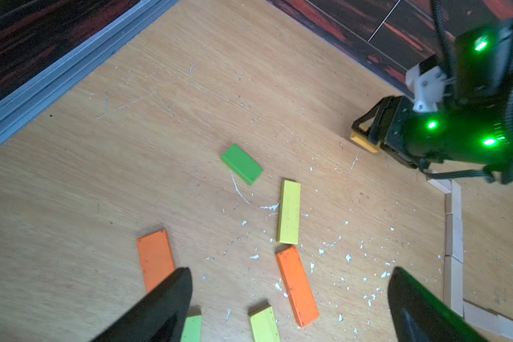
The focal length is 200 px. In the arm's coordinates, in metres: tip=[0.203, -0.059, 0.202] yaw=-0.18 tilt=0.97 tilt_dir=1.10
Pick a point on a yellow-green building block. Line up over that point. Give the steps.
Yellow-green building block: pixel (192, 326)
Going straight down, the gripper lands at: (225, 269)
Error right in the image ≈ -0.031 m
Error up in the image ≈ -0.050 m
Image right, in the arm's axes = (cos(yaw), sin(yaw)) = (cos(-0.18), sin(-0.18)) = (0.984, -0.179)
Image up, in the arm's axes = (-sin(yaw), cos(yaw)) = (0.179, 0.984)
Move = error right · image right + error up · image up = -0.031 · (0.984, -0.179) + (-0.050) · (0.179, 0.984) = (-0.039, -0.044) m
Goal = tip + move = (0.203, -0.059) + (-0.039, -0.044) = (0.164, -0.103) m
Length of the move = √((-0.039)² + (-0.044)²) = 0.059 m
Lined up before the move (within 0.02 m)? 0.059 ≥ 0.02, so no
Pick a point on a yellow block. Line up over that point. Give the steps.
Yellow block: pixel (289, 212)
Going straight down, the gripper lands at: (225, 269)
Error right in the image ≈ 0.082 m
Error up in the image ≈ 0.072 m
Image right, in the arm's axes = (cos(yaw), sin(yaw)) = (cos(-0.18), sin(-0.18)) = (0.984, -0.179)
Image up, in the arm's axes = (-sin(yaw), cos(yaw)) = (0.179, 0.984)
Move = error right · image right + error up · image up = 0.082 · (0.984, -0.179) + 0.072 · (0.179, 0.984) = (0.094, 0.056) m
Goal = tip + move = (0.203, -0.059) + (0.094, 0.056) = (0.297, -0.003) m
Length of the move = √(0.094² + 0.056²) = 0.109 m
Lined up before the move (within 0.02 m)? 0.109 ≥ 0.02, so no
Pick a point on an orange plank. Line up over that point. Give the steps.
Orange plank: pixel (301, 298)
Going straight down, the gripper lands at: (225, 269)
Error right in the image ≈ 0.099 m
Error up in the image ≈ -0.033 m
Image right, in the arm's axes = (cos(yaw), sin(yaw)) = (cos(-0.18), sin(-0.18)) = (0.984, -0.179)
Image up, in the arm's axes = (-sin(yaw), cos(yaw)) = (0.179, 0.984)
Move = error right · image right + error up · image up = 0.099 · (0.984, -0.179) + (-0.033) · (0.179, 0.984) = (0.092, -0.050) m
Goal = tip + move = (0.203, -0.059) + (0.092, -0.050) = (0.295, -0.109) m
Length of the move = √(0.092² + (-0.050)²) = 0.105 m
Lined up before the move (within 0.02 m)? 0.105 ≥ 0.02, so no
